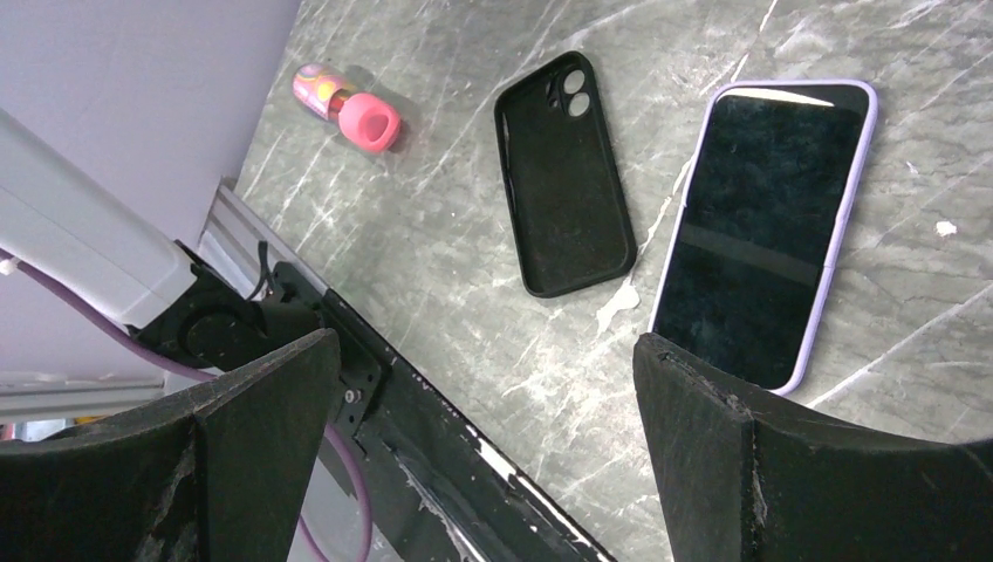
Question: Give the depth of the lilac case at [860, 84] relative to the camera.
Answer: 9.0 in

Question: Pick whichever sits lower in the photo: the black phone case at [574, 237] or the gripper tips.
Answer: The gripper tips

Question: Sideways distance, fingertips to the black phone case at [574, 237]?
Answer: Right by 1.9 in

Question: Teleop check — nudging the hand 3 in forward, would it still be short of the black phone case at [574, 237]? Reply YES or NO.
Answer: YES

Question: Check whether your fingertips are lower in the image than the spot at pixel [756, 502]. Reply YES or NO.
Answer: NO

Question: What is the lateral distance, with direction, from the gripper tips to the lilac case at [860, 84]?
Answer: Right by 6.5 in

